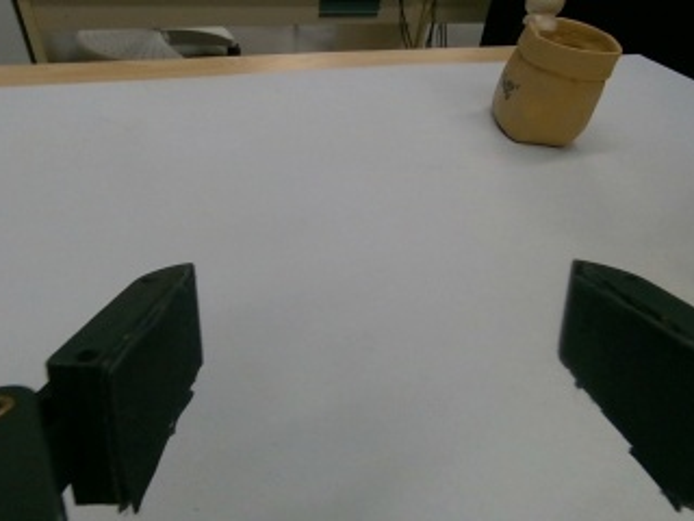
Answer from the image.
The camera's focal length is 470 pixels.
Q: How far back from the lens is the spot at (x=465, y=378)? A rough figure will do.
A: About 20 cm
Q: What depth does the camera see the spot at (x=647, y=500) at? A rough figure will do.
A: About 17 cm
Q: In terms of depth, which comes first from the camera: the spot at (x=259, y=37) or the cup near (x=556, y=83)?
A: The cup near (x=556, y=83)
Q: Please give distance of the spot at (x=259, y=37) from the cup near (x=556, y=83). A rough figure will do.
A: About 200 cm
Q: i need the depth for the spot at (x=68, y=27)
A rough figure will do.
A: About 117 cm
Q: So which is further, the spot at (x=647, y=176) or the spot at (x=213, y=489)?
A: The spot at (x=647, y=176)
Q: Determine the distance from the spot at (x=647, y=500) to the spot at (x=465, y=378). A rough figure will do.
A: About 8 cm
